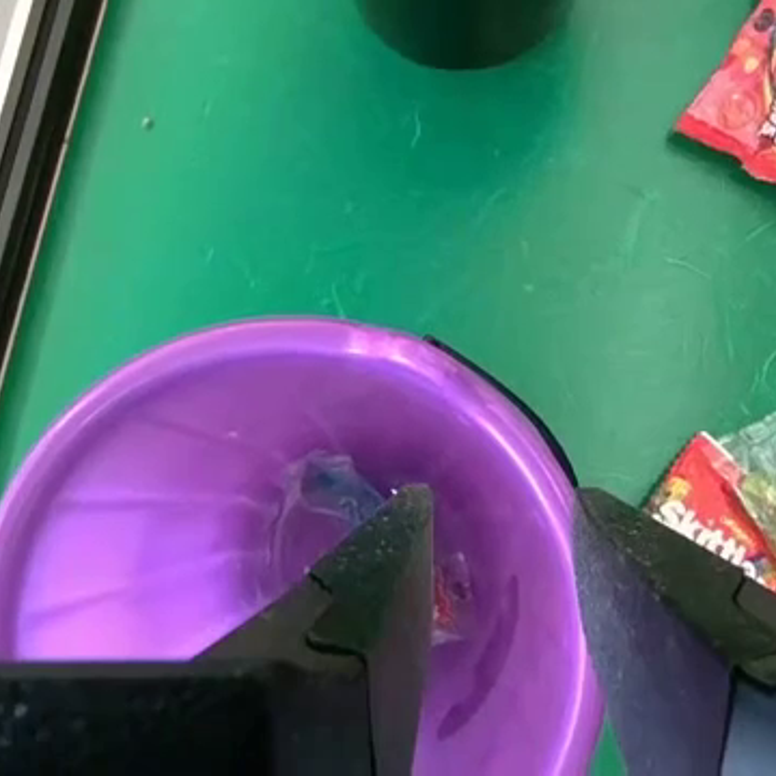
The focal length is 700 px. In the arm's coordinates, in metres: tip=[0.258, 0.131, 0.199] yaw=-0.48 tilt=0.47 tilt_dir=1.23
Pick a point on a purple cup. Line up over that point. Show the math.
Purple cup: at (126, 570)
Going straight down, the gripper lands at: (500, 500)
Gap right in the image ≈ -0.125 m
Gap up in the image ≈ -0.024 m
Image right, in the arm's axes = (cos(yaw), sin(yaw)) = (cos(-0.48), sin(-0.48)) = (0.887, -0.462)
Image up, in the arm's axes = (-sin(yaw), cos(yaw)) = (0.462, 0.887)
Move = gap right × image right + gap up × image up = -0.125 × (0.887, -0.462) + (-0.024) × (0.462, 0.887) = (-0.122, 0.036) m
Target = tip + move = (0.258, 0.131) + (-0.122, 0.036) = (0.136, 0.167) m
Length of the move = √((-0.122)² + 0.036²) = 0.127 m
Lined up to begin with (within 0.02 m)? 0.127 ≥ 0.02, so no
